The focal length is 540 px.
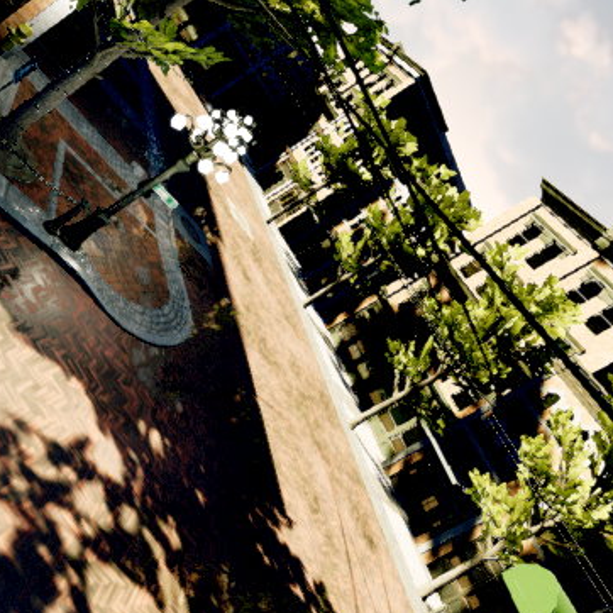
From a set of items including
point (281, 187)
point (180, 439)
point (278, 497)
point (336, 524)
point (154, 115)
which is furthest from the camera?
point (281, 187)

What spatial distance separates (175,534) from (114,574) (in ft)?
5.29

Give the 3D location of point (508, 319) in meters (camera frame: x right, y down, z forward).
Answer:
(7.81, 0.48, 20.72)

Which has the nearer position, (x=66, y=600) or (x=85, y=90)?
(x=66, y=600)

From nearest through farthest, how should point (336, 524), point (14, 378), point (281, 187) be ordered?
point (14, 378), point (336, 524), point (281, 187)

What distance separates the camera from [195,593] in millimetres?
7956

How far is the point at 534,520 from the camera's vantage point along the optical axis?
2073cm

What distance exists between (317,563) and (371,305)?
20.3 m

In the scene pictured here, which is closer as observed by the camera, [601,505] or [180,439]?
[180,439]

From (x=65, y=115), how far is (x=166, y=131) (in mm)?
10415

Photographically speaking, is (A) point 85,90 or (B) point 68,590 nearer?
(B) point 68,590

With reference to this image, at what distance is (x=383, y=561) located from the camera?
17304 mm

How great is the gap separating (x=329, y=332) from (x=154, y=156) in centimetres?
1634

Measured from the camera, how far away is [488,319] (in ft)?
68.3

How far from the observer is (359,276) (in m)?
32.7

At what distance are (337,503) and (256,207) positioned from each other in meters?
22.6

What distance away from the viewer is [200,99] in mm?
39363

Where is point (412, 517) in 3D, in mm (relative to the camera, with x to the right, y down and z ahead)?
(4751, 9404, 24250)

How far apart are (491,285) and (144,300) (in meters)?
14.7

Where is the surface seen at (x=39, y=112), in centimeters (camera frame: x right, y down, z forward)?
(-458, -334, 936)

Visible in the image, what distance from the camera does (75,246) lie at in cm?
980

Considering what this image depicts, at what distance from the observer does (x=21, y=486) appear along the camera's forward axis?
243 inches

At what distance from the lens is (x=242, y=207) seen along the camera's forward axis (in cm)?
3007
